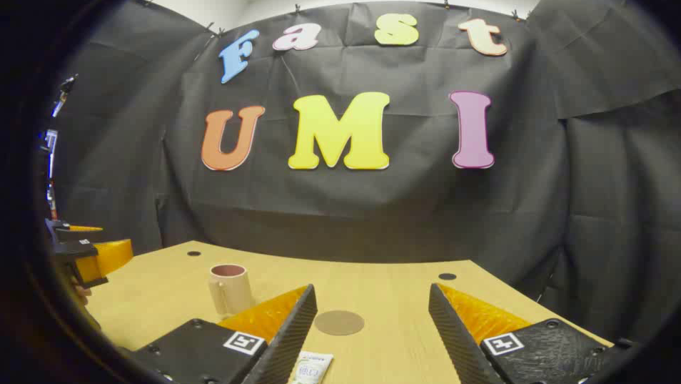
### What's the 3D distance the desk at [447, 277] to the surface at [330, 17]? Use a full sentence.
Taking depth into account, the desk at [447, 277] and the surface at [330, 17] are 51.1 inches apart.

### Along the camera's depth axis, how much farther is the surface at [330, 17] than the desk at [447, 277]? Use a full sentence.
Taking the desk at [447, 277] as the reference, the surface at [330, 17] is farther away by 10.1 inches.

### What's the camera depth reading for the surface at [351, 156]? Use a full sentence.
In camera coordinates, the surface at [351, 156] has a depth of 28.4 inches.

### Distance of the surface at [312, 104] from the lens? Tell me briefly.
The depth of the surface at [312, 104] is 30.5 inches.

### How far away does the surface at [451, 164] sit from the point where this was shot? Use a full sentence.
The distance from the camera to the surface at [451, 164] is 24.7 inches.

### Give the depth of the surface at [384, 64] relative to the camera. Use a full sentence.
The image puts the surface at [384, 64] at a depth of 28.4 inches.

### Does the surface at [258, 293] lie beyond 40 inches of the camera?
no

